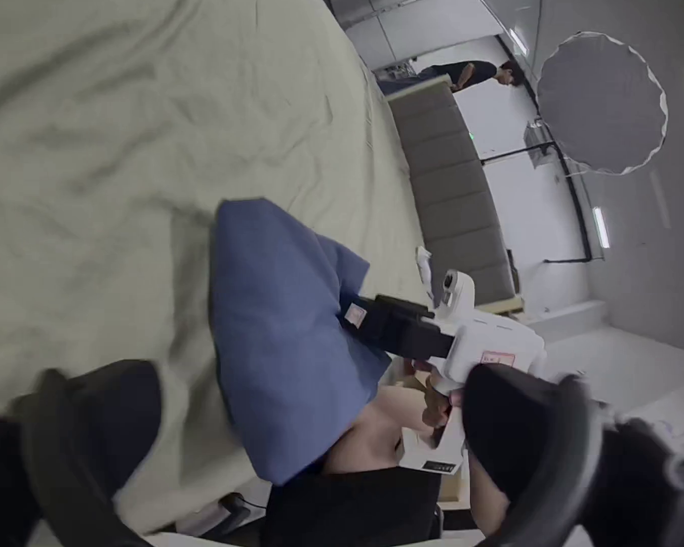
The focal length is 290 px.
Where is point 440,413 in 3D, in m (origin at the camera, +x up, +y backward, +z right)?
(-0.156, -0.287, 0.109)

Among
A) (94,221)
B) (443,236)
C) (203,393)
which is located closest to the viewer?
(94,221)

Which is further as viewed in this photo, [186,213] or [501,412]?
[186,213]

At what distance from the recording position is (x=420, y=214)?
126.1 cm

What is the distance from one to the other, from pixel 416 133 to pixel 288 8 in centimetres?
102.8

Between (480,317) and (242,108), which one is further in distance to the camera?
(480,317)

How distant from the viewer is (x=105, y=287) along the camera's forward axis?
4.18 inches

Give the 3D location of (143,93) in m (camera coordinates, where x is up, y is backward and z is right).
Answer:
(0.112, -0.128, -0.127)

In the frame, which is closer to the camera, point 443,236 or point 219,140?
point 219,140

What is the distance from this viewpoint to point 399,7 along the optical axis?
236.9 cm

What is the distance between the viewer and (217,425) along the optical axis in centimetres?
15.5

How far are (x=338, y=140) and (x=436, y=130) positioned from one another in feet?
3.328

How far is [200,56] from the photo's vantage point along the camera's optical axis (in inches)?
6.93

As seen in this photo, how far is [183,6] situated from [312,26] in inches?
18.50

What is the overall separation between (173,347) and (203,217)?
0.283ft

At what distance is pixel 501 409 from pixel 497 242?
3.998ft

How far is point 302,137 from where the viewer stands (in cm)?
33.3

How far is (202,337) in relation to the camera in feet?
0.518

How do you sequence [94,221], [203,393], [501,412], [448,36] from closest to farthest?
1. [501,412]
2. [94,221]
3. [203,393]
4. [448,36]

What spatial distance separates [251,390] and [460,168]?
1304mm

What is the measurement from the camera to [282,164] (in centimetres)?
28.0

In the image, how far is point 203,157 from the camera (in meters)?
0.177

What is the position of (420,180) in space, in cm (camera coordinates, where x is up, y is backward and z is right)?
(42.3, -126.2, 37.5)
